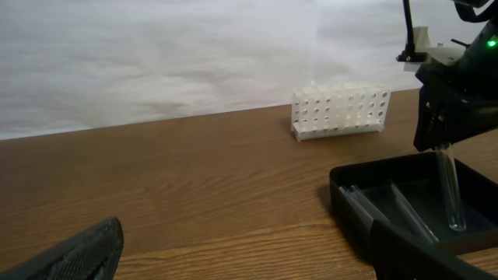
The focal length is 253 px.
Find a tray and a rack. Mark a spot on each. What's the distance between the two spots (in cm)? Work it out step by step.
Tray: at (351, 187), depth ≈ 34.9 cm
Rack: at (341, 111), depth ≈ 47.9 cm
Difference in the image plane ≈ 12.5 cm
Depth difference = 47.9 − 34.9 = 13.0 cm
Distance = √(difference in the image plane² + depth difference²) = √(12.5² + 13.0²) = 18.0 cm
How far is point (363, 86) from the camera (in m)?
0.481
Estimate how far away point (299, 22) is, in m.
0.564
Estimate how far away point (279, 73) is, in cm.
61.6
